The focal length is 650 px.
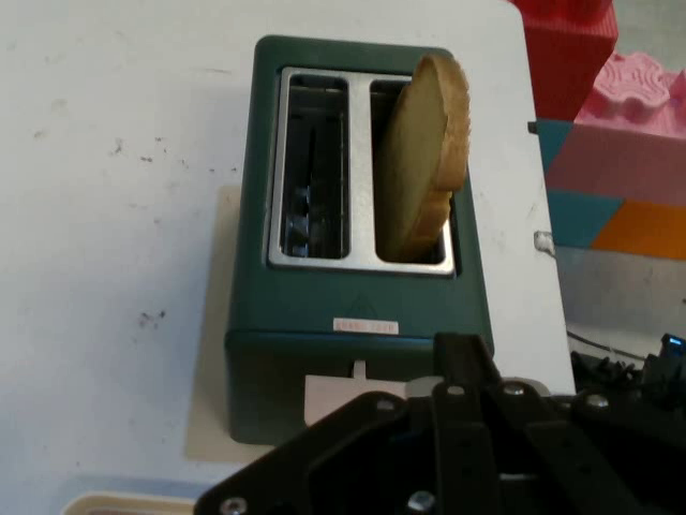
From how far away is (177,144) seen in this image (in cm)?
55.1

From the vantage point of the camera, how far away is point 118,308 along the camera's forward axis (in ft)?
1.523

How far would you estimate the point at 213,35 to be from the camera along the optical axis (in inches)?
24.76

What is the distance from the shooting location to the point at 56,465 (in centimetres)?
40.3

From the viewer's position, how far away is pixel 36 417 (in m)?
0.417

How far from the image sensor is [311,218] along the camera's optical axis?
0.442 meters

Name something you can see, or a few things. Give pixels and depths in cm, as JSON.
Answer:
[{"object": "bread", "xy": [426, 156], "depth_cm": 32.6}, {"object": "toaster", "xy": [358, 269], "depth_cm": 31.2}]

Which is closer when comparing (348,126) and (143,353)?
(348,126)

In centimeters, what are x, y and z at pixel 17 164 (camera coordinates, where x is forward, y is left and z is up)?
(52.3, 26.0, 7.4)

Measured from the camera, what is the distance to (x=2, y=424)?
413 mm

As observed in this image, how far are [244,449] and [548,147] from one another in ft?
2.487

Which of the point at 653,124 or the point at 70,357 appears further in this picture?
the point at 653,124

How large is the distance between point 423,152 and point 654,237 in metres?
1.003

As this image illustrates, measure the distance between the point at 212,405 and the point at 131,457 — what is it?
5.8 cm

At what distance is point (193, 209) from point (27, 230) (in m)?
0.122

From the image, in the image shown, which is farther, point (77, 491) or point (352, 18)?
point (352, 18)

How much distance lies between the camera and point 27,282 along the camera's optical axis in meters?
0.468

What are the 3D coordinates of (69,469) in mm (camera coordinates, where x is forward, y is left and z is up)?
(402, 169, -130)
